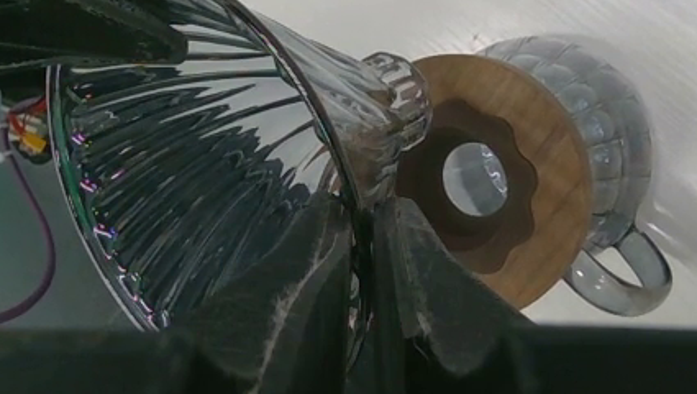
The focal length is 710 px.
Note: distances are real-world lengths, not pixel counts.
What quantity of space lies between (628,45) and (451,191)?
11.7 centimetres

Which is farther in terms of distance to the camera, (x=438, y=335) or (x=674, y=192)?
(x=674, y=192)

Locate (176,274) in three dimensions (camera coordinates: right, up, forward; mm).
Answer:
(-47, -21, 199)

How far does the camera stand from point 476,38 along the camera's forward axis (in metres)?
0.361

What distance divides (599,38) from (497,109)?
0.111 m

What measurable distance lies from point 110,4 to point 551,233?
16.5 centimetres

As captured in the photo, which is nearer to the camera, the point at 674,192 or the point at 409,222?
the point at 409,222

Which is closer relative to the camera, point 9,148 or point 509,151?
point 509,151

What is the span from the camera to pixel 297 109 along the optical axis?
19.0cm

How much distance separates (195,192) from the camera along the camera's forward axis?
0.657ft

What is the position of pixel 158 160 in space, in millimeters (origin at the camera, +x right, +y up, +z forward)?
(-52, 11, 197)

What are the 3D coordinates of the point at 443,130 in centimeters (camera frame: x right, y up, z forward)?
(3.6, 2.5, 26.5)

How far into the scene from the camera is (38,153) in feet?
1.930

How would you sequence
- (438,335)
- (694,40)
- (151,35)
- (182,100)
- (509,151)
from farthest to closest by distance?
(694,40)
(509,151)
(182,100)
(151,35)
(438,335)

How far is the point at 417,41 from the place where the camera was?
0.381 m

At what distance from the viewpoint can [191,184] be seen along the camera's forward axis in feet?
0.655

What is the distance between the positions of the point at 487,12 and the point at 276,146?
0.199 m

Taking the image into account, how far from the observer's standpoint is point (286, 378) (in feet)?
0.206

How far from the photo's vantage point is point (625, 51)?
320 millimetres

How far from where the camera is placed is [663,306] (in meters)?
0.335

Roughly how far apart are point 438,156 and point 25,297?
0.492 meters

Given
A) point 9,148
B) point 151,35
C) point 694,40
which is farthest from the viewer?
point 9,148

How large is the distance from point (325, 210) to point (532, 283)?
147mm
